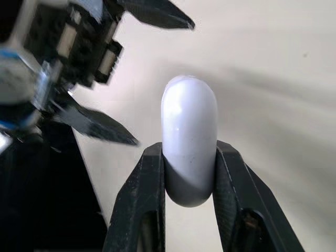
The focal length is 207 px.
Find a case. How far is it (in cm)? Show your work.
Position in the image: (189, 126)
Endpoints: (189, 76), (189, 207)
Apparent span = 207 − 76 = 131 px
True span ≈ 4.9 cm
Depth = focal length × true span / apparent span = 207 × 4.9 / 131 = 7.7 cm
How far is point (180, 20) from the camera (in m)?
0.108
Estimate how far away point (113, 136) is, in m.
0.121
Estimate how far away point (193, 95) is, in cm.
7.2
